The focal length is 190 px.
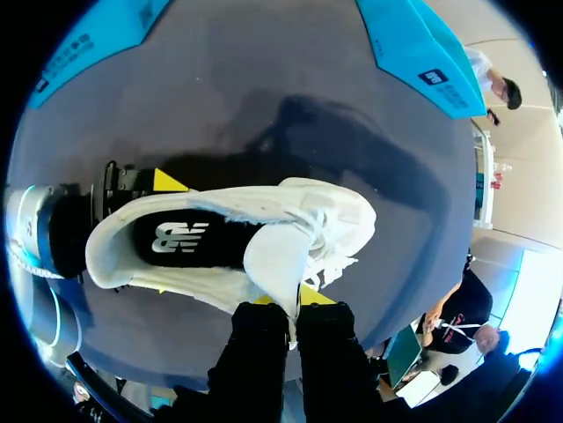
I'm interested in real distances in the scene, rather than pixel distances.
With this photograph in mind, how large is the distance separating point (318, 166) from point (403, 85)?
29.2 centimetres

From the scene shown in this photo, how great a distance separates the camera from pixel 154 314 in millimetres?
182

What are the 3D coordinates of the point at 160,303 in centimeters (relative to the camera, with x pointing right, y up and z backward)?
(-18.4, -12.0, -18.5)

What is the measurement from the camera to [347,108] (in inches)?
9.14

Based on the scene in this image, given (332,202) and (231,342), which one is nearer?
(231,342)

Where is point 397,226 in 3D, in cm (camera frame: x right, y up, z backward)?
(19.0, -1.7, -30.4)

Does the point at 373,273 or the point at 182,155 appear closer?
the point at 182,155

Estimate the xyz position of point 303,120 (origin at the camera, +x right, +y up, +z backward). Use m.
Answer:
(0.011, 0.123, -0.214)

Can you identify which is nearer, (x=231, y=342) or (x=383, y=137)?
(x=231, y=342)

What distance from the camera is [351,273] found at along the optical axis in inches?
11.11

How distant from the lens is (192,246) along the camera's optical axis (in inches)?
6.24

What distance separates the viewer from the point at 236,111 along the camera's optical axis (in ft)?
0.60

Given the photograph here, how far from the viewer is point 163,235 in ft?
0.47

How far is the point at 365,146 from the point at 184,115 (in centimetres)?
25.1

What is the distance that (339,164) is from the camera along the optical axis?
241mm

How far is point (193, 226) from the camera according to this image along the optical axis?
0.517ft

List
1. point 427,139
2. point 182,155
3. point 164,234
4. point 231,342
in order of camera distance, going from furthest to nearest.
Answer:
point 427,139, point 182,155, point 164,234, point 231,342

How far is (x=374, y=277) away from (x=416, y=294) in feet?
0.75

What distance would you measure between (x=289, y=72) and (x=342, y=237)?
22.2 cm

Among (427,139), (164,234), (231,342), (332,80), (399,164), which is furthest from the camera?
(427,139)

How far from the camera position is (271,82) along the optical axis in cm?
19.0

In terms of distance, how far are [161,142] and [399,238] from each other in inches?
16.02

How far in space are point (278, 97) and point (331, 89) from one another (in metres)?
0.08
